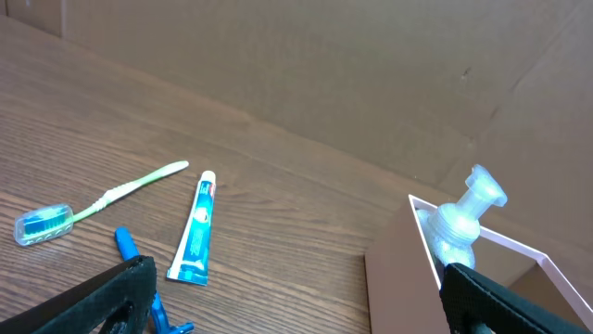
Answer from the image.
**Question:** Would the blue razor at (124, 240) be on the right or left hand side of a person facing the camera head-on?
**Answer:** right

**Question:** From the camera's view, to sweep the toothbrush at (44, 224) away from the gripper, do you sweep to the right?
**Answer:** no

